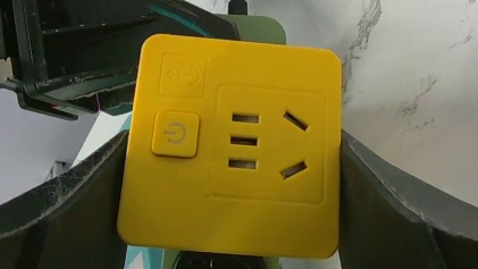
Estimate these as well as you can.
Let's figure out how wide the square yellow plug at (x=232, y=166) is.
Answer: 57 mm
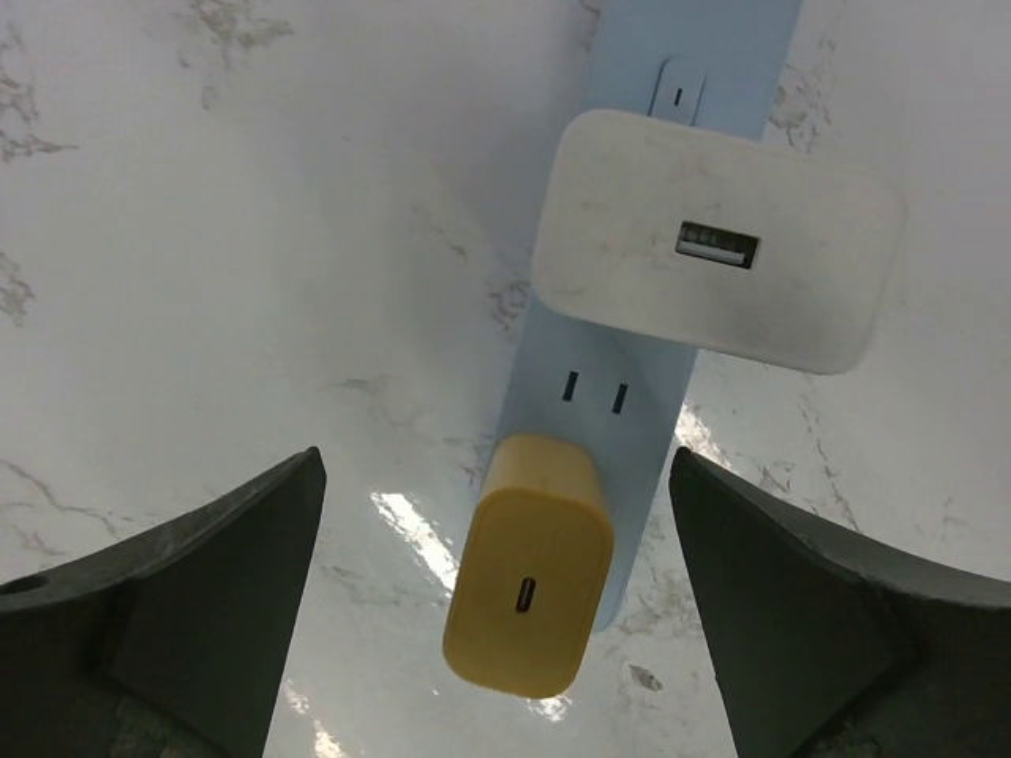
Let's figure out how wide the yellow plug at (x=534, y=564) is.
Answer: 27 mm
